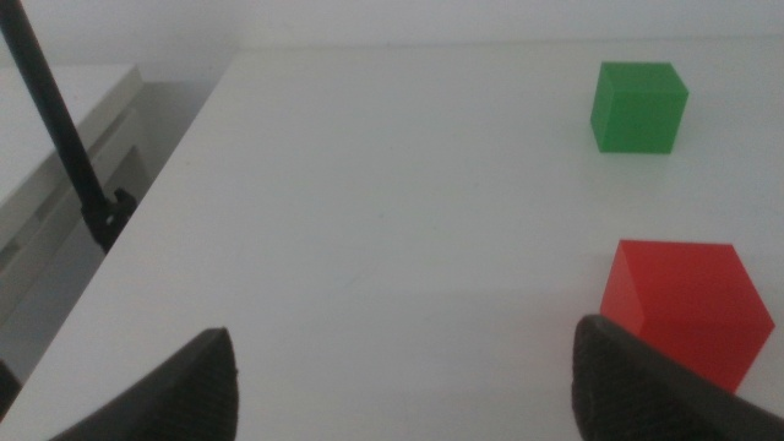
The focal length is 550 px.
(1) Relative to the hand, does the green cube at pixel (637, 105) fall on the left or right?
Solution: Right
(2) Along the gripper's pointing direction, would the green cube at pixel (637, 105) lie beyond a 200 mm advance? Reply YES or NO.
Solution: YES
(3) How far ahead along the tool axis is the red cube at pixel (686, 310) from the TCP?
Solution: 9.2 cm
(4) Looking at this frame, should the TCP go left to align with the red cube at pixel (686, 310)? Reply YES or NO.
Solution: NO
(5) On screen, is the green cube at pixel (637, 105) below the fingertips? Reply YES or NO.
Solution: NO
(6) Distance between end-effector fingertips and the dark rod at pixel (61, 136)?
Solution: 34.1 cm
